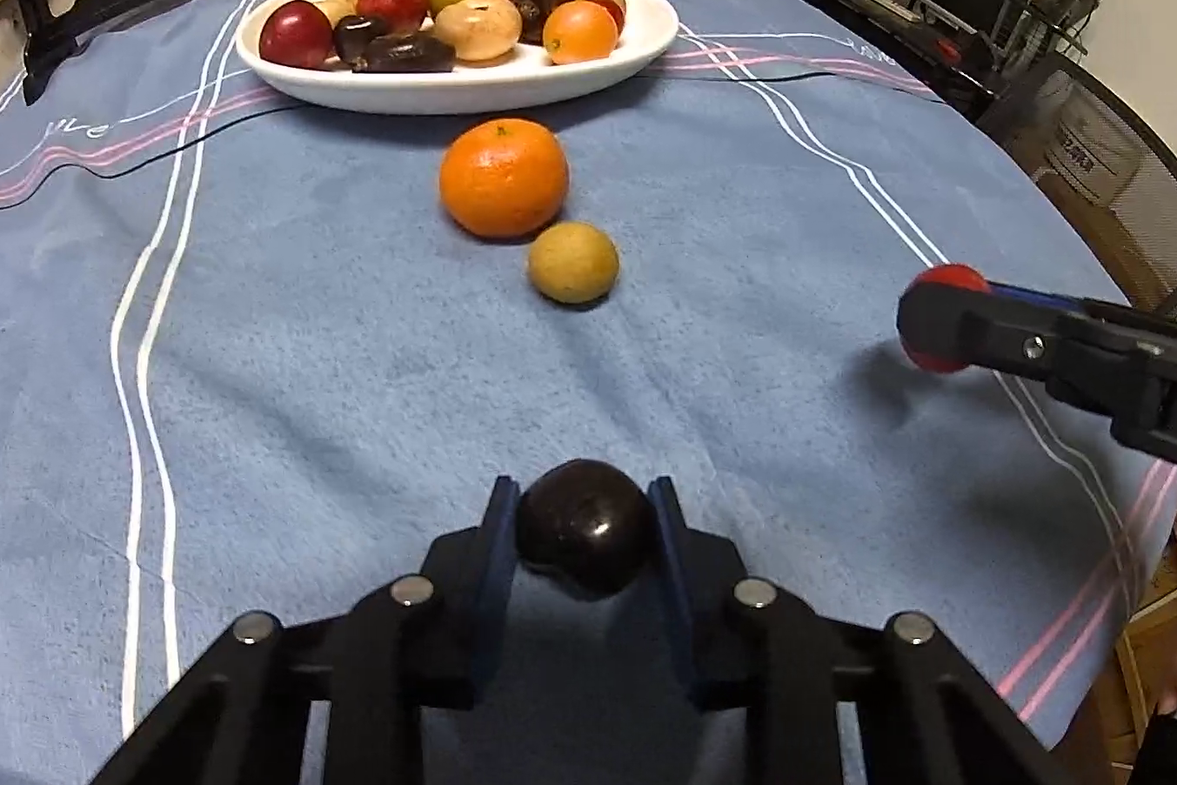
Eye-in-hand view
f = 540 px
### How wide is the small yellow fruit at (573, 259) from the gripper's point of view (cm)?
approx. 2.8 cm

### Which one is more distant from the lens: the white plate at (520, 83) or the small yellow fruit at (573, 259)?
the white plate

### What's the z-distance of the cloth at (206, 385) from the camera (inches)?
approx. 5.0 in

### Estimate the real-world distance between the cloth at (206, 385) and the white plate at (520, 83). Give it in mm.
approx. 158 mm

